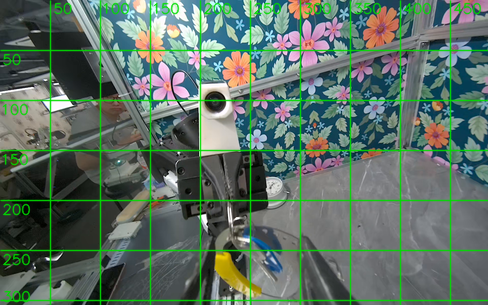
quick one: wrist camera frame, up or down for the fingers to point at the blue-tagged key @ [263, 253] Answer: down
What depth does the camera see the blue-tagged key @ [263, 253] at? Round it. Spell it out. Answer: four inches
